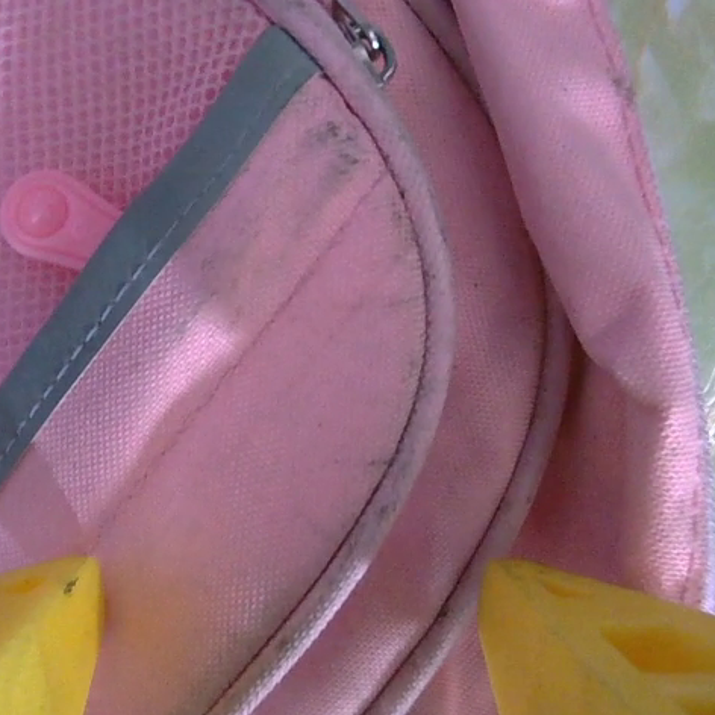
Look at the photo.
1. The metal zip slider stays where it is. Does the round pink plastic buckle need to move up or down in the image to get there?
up
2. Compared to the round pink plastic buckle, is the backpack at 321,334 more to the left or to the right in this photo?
right
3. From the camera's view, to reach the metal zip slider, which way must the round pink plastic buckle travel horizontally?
right
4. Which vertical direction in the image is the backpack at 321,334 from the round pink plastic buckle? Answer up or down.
down
